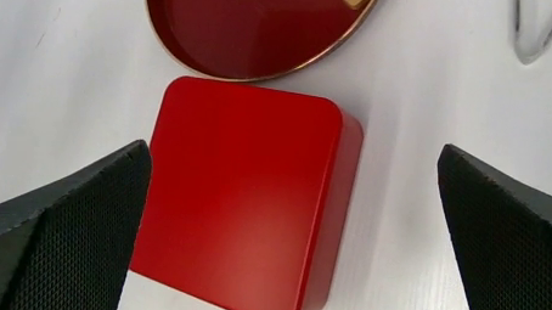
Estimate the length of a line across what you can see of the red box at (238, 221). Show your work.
Real size ~ 17.9 cm
Edge pixels: (220, 306), (268, 90)
Size in the image = sqrt((268 - 220)**2 + (306 - 90)**2) = 221 px
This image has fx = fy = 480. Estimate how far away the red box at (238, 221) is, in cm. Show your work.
Depth = focal length * real size / size in the image = 480 * 17.9 / 221 = 38.9 cm
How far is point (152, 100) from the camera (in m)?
0.540
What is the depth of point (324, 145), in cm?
37.9
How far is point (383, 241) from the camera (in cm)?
40.4
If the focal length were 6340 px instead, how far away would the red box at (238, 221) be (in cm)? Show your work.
Depth = focal length * real size / size in the image = 6340 * 17.9 / 221 = 513.5 cm
